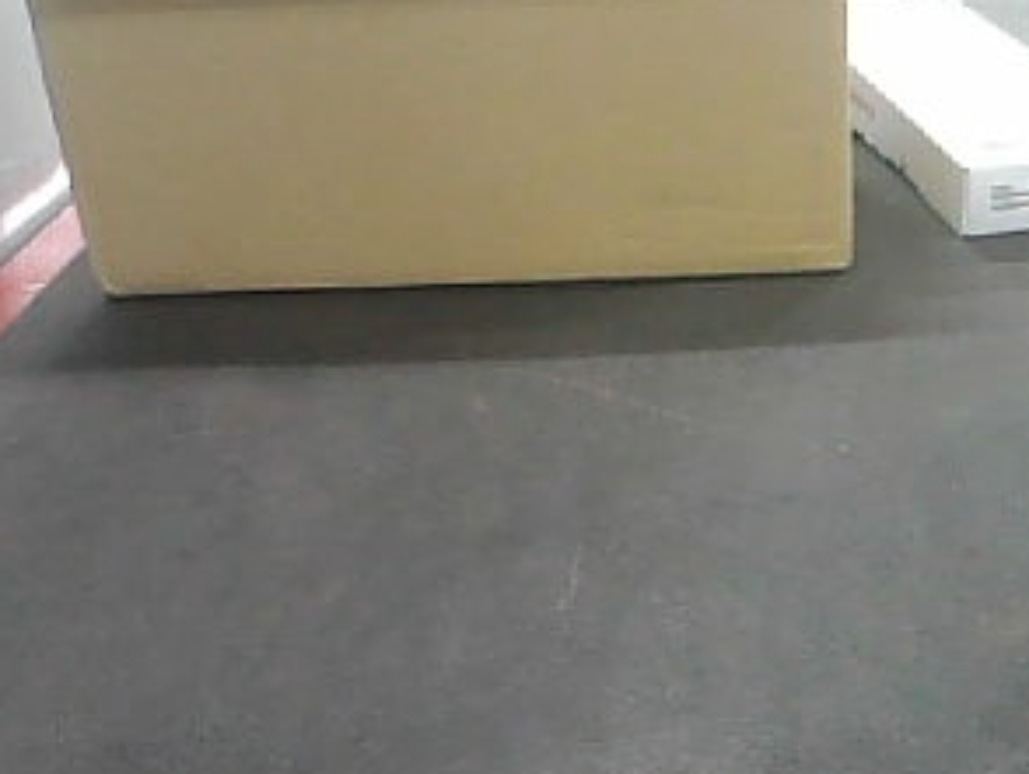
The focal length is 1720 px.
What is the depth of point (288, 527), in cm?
76.4
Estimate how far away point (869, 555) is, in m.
0.72
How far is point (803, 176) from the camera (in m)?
1.01
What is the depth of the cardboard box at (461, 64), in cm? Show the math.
True size ~ 44.8 cm
Endpoints: (45, 78), (843, 52)
Apparent size = sqrt((843 - 45)**2 + (78 - 52)**2) = 798 px
Depth = focal length * true size / apparent size = 1720 * 44.8 / 798 = 96.6 cm
